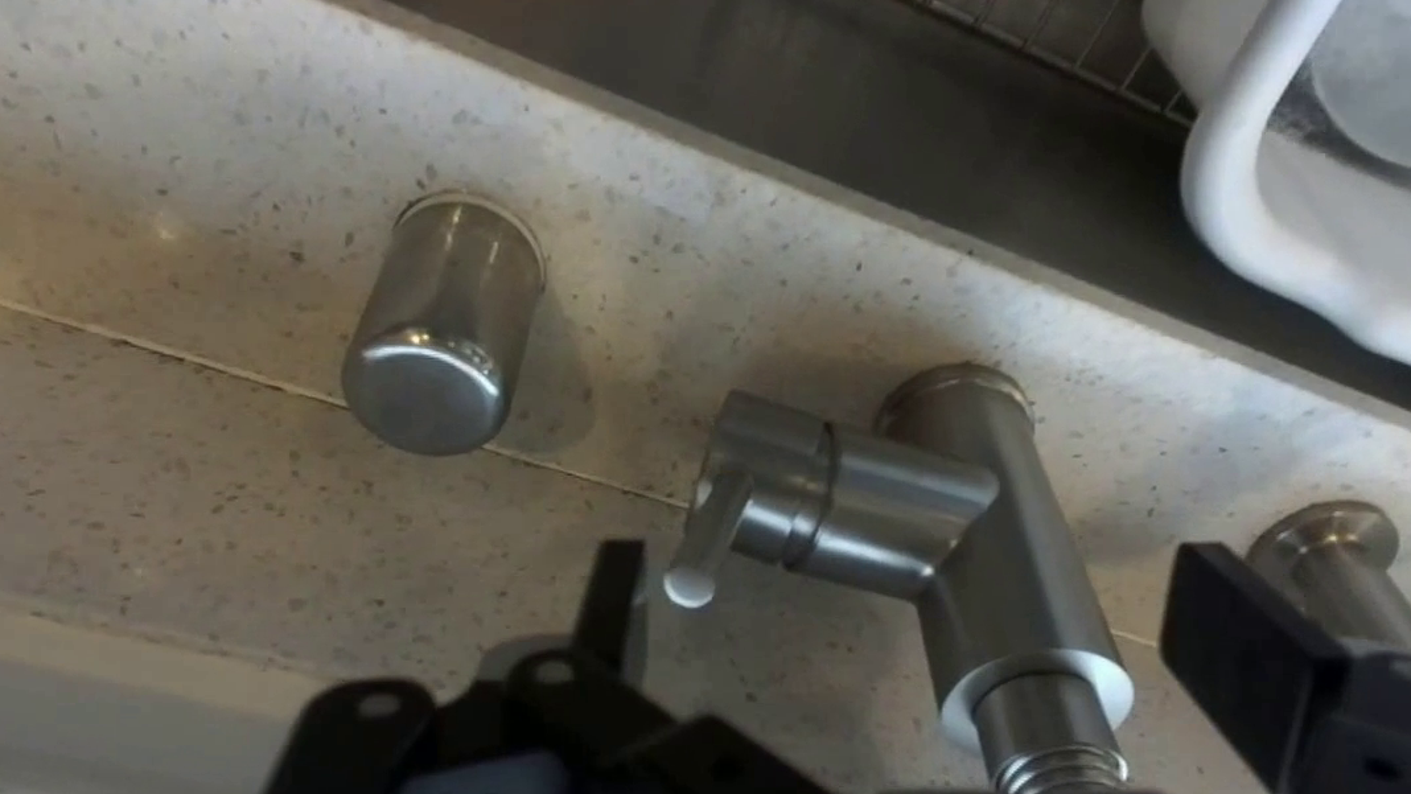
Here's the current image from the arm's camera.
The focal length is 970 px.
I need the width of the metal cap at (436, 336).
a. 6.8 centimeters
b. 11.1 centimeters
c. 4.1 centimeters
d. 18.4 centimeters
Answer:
c
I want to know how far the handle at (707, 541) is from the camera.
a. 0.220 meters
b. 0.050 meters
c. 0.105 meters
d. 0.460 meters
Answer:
a
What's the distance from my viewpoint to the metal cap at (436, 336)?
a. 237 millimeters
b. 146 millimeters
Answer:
a
